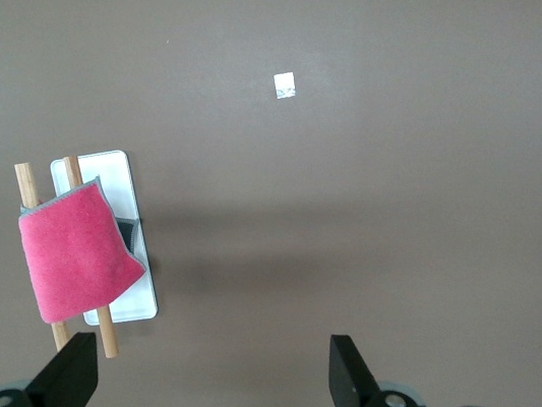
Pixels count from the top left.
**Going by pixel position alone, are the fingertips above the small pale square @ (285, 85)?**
no

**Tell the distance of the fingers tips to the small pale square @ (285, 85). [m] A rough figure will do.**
roughly 0.41 metres

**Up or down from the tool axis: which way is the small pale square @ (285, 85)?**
up

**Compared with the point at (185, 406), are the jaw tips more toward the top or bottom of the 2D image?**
top

